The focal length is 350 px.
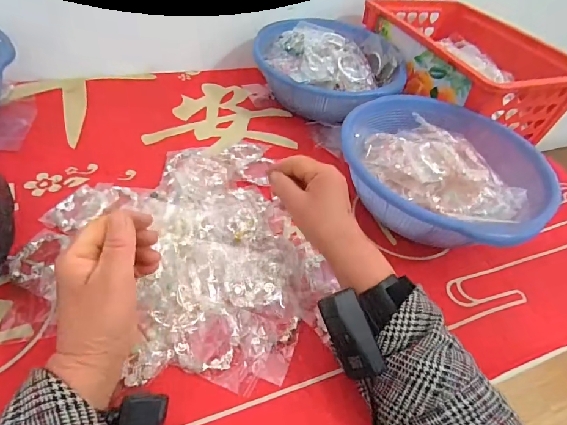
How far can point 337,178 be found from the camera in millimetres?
333

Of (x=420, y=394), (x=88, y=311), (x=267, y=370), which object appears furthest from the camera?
(x=267, y=370)

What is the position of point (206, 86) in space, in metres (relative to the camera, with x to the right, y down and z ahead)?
(-0.144, -0.235, 0.649)

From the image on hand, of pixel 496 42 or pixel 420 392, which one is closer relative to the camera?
pixel 420 392

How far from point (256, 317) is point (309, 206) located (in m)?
0.123

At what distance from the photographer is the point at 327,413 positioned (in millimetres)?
309

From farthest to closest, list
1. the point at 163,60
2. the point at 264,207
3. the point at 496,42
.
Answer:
the point at 163,60, the point at 496,42, the point at 264,207

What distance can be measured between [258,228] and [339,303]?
0.548 feet

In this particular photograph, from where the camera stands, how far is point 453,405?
10.44 inches

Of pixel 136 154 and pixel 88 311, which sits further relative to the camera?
pixel 136 154

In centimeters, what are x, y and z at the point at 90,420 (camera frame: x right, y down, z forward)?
(-12.1, 13.0, 21.8)

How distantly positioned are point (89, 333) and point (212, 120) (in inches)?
16.52

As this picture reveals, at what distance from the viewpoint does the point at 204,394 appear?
304mm

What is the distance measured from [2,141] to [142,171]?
7.61 inches

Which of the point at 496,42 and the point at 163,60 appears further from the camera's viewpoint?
the point at 163,60

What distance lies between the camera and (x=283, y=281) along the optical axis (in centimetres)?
37.2

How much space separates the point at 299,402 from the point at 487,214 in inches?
11.38

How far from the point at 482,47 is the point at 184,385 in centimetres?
79.6

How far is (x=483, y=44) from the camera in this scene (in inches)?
27.55

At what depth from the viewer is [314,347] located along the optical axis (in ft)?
1.119

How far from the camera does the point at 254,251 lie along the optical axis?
0.387 metres

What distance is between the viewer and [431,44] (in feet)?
1.827

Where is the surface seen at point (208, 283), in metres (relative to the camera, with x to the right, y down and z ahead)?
(-0.076, 0.072, 0.350)
